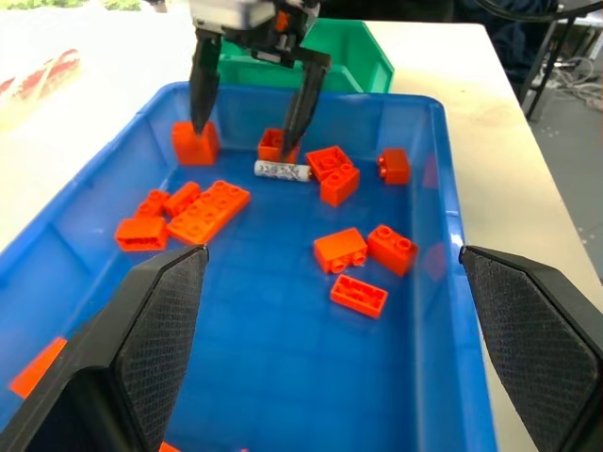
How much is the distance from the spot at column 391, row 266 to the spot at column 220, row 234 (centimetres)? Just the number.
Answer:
12.5
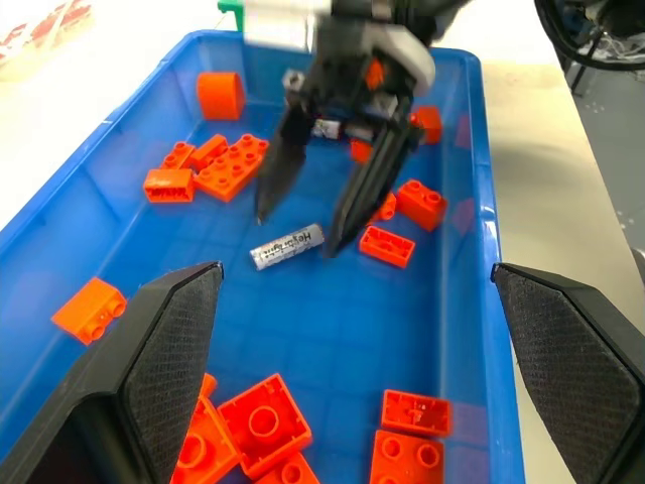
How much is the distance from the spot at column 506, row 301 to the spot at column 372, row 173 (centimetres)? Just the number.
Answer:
12.6
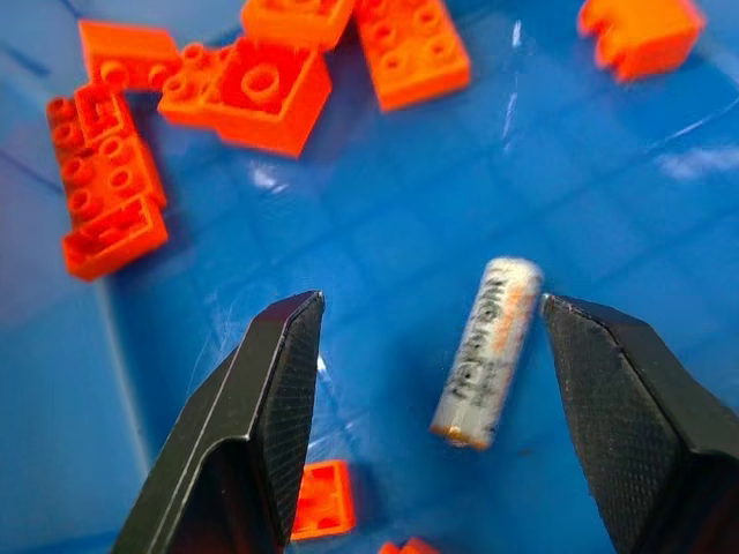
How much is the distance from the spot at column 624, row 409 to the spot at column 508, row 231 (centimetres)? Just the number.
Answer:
7.7
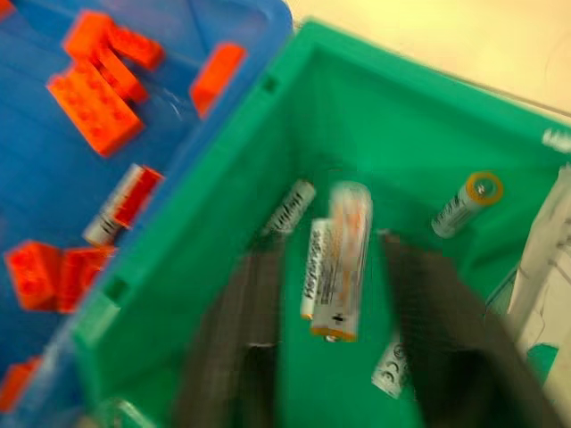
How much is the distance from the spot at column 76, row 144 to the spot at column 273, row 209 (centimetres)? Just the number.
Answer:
14.2
